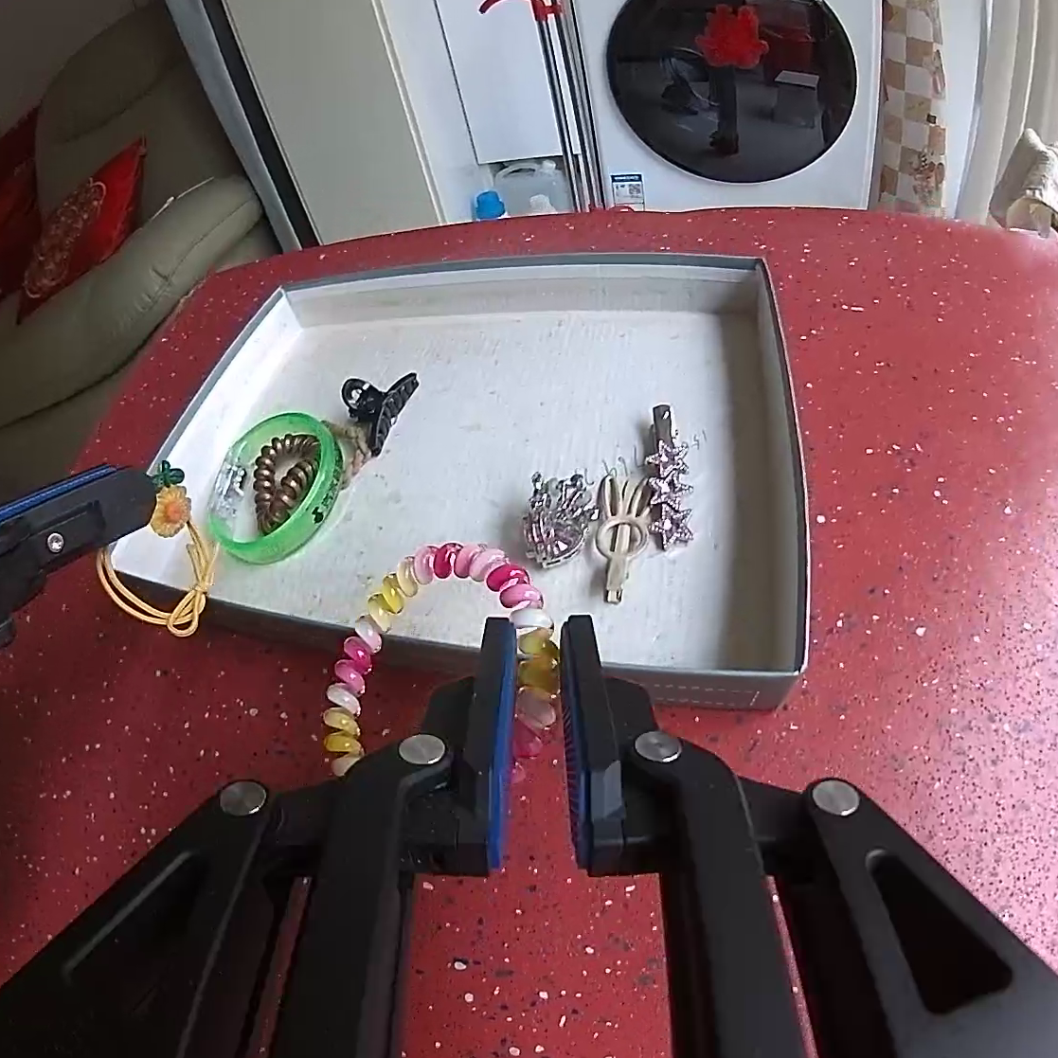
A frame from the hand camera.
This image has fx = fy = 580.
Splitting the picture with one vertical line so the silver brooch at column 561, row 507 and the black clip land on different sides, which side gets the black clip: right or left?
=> left
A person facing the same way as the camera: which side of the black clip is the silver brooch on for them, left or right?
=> right
